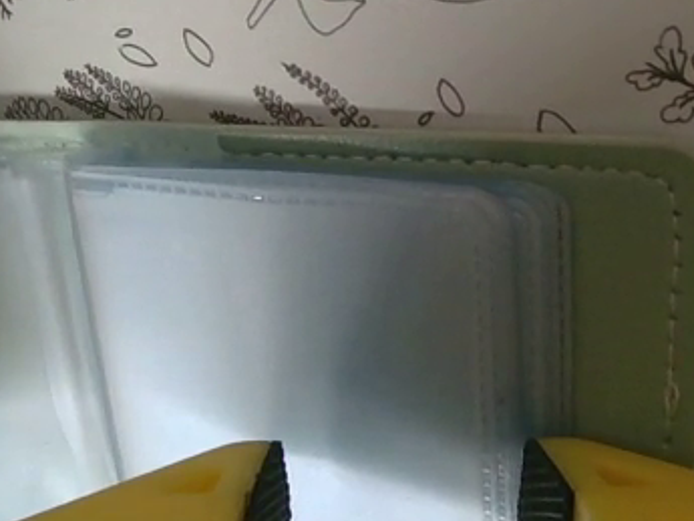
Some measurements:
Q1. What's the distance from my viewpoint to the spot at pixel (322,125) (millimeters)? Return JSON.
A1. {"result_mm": 96}

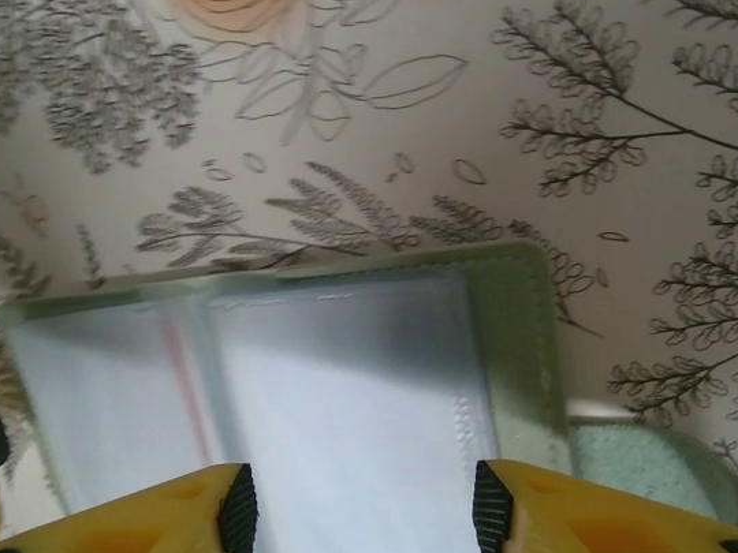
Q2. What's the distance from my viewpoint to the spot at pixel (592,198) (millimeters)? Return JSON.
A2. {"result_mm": 99}

